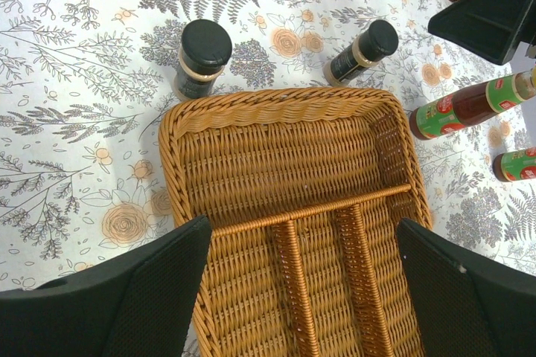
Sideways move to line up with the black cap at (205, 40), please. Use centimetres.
left: 8.3 cm
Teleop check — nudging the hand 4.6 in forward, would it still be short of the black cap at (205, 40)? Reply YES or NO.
YES
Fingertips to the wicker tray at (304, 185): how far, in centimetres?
about 24.4 cm
